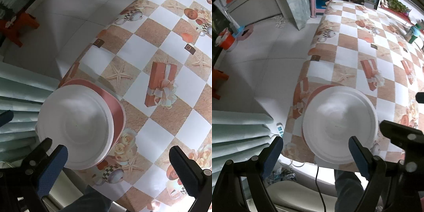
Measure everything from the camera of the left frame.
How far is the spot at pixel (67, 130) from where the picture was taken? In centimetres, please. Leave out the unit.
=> 19.8
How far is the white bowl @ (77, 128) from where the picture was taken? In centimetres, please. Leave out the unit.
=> 19.6
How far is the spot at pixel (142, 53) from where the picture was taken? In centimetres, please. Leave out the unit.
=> 18.5
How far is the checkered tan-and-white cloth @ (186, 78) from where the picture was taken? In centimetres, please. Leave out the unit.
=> 16.5
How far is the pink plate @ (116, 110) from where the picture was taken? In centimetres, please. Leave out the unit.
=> 18.9
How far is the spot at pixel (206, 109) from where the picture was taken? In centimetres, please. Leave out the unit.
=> 15.1
